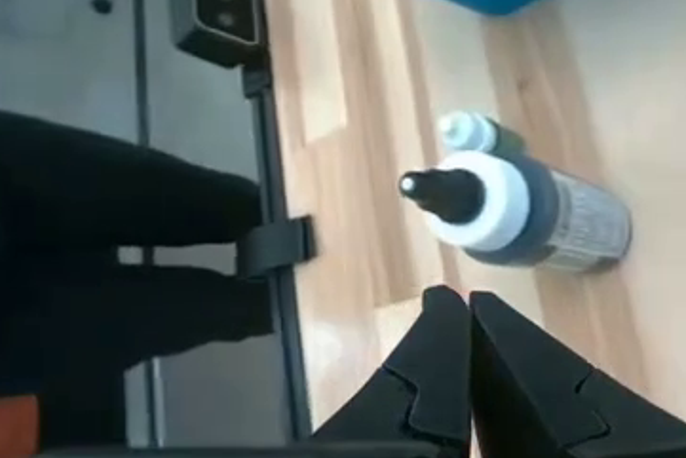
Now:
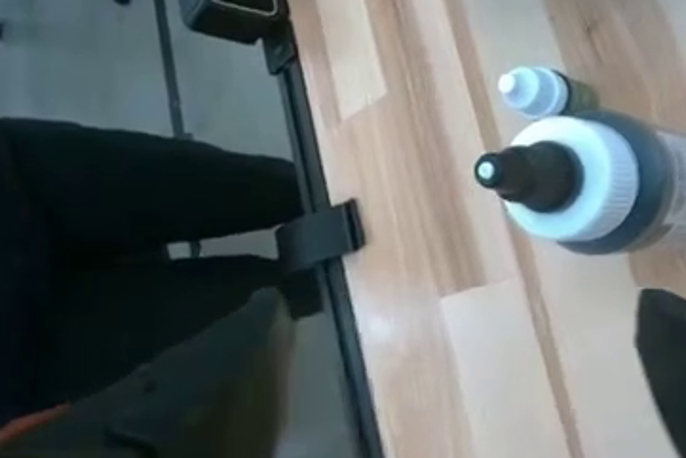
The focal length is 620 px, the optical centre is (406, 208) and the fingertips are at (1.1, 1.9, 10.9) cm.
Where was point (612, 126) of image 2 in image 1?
[513, 162]
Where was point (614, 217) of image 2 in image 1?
[508, 233]
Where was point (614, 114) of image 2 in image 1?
[527, 157]
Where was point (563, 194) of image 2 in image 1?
[467, 209]
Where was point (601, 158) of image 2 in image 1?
[500, 185]
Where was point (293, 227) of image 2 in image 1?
[250, 236]
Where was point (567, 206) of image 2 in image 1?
[471, 219]
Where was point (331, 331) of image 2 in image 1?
[277, 333]
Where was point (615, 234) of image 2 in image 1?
[510, 248]
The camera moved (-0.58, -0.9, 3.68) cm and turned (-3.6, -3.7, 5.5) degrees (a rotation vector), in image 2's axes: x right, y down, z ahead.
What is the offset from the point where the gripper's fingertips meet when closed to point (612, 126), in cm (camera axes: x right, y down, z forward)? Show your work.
In image 1: (513, 162)
Lens distortion: small
With the camera's turn undone = (513, 162) rotated by (3.6, 3.7, -5.5) degrees = (549, 110)
Parallax in x = 549 - 612 = -63 px
Pixels from centre = 549 - 406 = 143 px
Depth = (focal length * move right - pixels from centre * move ahead) / parallax = (620 * (-0.58) - 143 * 3.68) / (-63) = (-359.6 - 526.24) / (-63) = -885.84 / (-63) = 14.1 cm
Right of the camera = (x - centre x) * depth / focal length = (612 - 406) * 14.1 / 620 = 4.7 cm
Down from the camera = (y - centre y) * depth / focal length = (126 - 208) * 14.1 / 620 = -1.9 cm
Offset = (right, down, depth) - fingertips = (4.7, -1.9, 14.1) - (1.1, 1.9, 10.9) = (3.6, -3.8, 3.2) cm
Is that point where the fingertips would close? no
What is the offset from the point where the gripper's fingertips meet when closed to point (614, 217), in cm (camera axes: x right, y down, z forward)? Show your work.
In image 1: (508, 233)
Lens distortion: small
With the camera's turn undone = (508, 233) rotated by (3.6, 3.7, -5.5) degrees = (550, 182)
Parallax in x = 550 - 614 = -64 px
Pixels from centre = 550 - 406 = 144 px
Depth = (focal length * move right - pixels from centre * move ahead) / parallax = (620 * (-0.58) - 144 * 3.68) / (-64) = (-359.6 - 529.92) / (-64) = -889.52 / (-64) = 13.9 cm
Right of the camera = (x - centre x) * depth / focal length = (614 - 406) * 13.9 / 620 = 4.7 cm
Down from the camera = (y - centre y) * depth / focal length = (217 - 208) * 13.9 / 620 = 0.2 cm
Offset = (right, down, depth) - fingertips = (4.7, 0.2, 13.9) - (1.1, 1.9, 10.9) = (3.6, -1.7, 3.0) cm
Is that point where the fingertips would close? no
